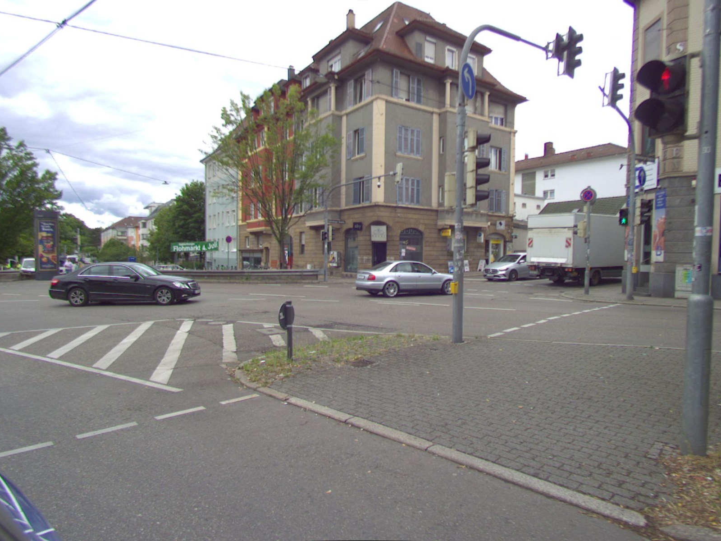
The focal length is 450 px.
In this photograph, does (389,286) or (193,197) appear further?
(193,197)

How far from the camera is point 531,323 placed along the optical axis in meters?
10.3

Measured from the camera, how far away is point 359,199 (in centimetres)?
3097

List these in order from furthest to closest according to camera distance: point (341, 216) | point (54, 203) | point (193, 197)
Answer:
point (193, 197) > point (54, 203) > point (341, 216)

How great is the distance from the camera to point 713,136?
314 cm

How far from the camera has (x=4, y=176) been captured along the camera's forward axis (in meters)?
32.5

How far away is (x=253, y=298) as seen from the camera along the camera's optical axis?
18215 millimetres

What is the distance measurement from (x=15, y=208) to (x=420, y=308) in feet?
111

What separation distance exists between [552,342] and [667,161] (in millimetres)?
11650

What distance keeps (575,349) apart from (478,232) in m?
27.0

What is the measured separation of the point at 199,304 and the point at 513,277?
1649 cm

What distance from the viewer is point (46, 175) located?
35.1 metres

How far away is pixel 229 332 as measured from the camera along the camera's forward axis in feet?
33.6

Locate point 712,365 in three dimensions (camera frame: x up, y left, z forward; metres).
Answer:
(-1.20, -4.54, 5.76)

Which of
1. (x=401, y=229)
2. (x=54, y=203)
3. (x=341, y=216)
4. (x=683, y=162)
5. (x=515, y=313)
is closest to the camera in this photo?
(x=515, y=313)

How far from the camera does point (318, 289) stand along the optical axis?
23.5 metres

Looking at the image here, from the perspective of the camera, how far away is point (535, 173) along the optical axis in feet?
203

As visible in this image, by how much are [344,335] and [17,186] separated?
111 feet

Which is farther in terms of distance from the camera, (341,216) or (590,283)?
(341,216)

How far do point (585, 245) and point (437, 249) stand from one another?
38.0 ft

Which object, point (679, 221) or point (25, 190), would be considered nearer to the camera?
point (679, 221)

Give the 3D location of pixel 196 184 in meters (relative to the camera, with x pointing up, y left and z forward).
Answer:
(12.60, 24.54, 67.59)

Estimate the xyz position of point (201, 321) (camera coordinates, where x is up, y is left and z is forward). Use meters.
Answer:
(-1.33, 4.27, 12.12)
